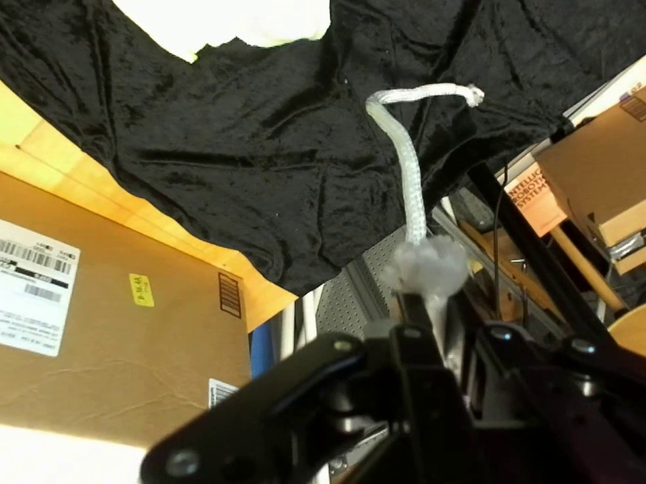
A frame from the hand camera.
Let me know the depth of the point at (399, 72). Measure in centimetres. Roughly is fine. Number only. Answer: 59
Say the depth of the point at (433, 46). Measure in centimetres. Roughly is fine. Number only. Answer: 58
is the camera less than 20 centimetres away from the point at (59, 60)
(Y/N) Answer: N
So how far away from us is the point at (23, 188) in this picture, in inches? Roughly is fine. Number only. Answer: 24
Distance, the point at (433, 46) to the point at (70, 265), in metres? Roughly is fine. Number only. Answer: 0.49
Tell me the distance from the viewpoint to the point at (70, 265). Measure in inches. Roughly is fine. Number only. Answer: 22
